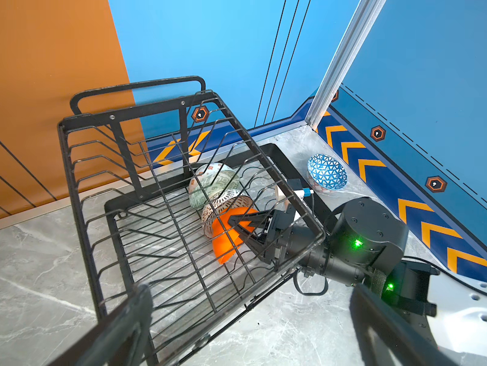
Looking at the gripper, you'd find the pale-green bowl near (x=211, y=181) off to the left in this shot.
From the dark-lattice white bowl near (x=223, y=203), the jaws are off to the right as seen in the photo.
